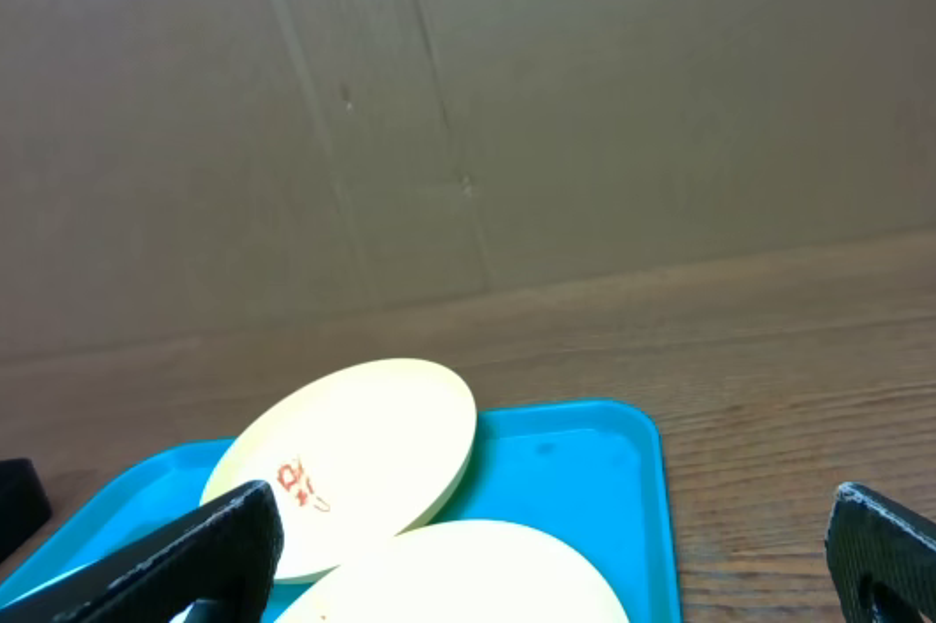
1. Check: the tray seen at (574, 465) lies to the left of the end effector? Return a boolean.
false
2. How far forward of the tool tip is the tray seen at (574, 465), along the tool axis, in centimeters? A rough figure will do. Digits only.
22
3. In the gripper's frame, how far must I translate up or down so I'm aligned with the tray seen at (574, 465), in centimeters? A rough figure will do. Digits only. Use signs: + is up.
-18
